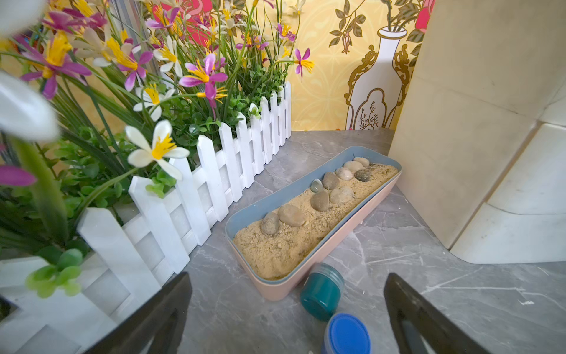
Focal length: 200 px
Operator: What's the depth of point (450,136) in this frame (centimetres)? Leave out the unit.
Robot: 23.0
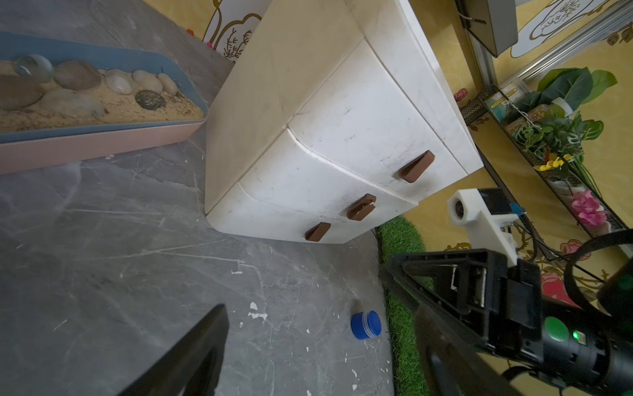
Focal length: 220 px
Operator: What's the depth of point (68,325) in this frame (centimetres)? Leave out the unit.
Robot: 14.9
